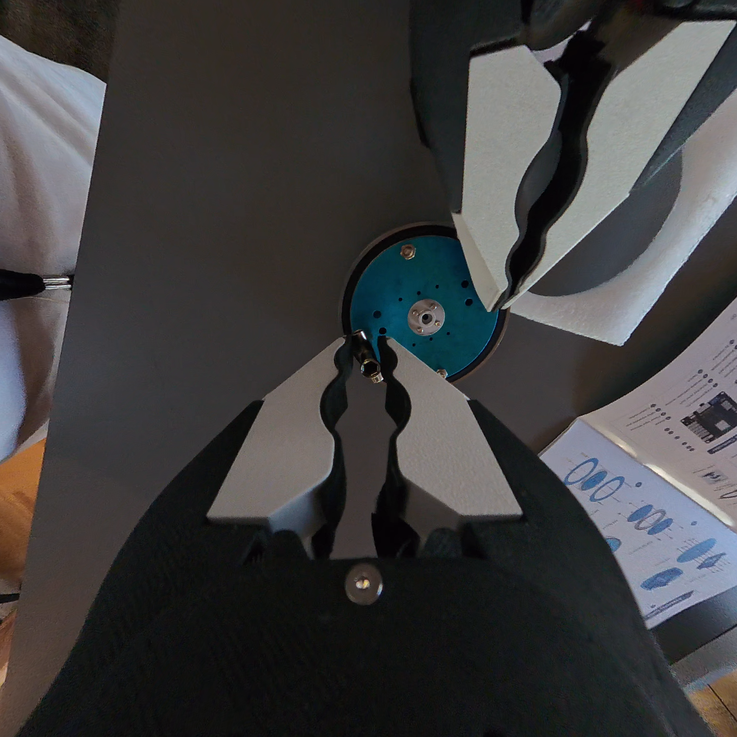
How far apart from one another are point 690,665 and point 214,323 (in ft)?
2.15

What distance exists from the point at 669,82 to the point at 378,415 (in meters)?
0.19

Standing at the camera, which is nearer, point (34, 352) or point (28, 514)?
point (34, 352)

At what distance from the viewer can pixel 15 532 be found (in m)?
1.85

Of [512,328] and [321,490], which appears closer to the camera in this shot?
[321,490]

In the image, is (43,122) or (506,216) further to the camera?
(43,122)

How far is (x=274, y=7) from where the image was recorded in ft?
0.45

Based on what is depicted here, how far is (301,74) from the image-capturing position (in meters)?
0.14

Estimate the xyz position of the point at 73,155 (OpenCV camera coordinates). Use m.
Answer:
(-0.222, -0.160, 0.232)

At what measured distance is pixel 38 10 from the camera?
906mm

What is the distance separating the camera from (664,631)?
13.69 inches

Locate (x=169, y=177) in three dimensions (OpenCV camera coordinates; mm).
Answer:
(-104, -99, 161)

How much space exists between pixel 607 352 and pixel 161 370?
0.30 meters

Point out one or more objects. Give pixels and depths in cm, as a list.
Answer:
- small dark metal standoff [366,355]: 13.5 cm
- silver hub [426,317]: 16.8 cm
- round blue metal disc [399,295]: 16.3 cm
- dark grey counter [239,199]: 16.6 cm

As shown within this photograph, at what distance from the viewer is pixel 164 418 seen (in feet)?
0.72

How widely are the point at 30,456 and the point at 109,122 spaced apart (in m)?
2.29

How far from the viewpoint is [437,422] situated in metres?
0.09

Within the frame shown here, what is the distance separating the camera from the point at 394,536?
270 millimetres
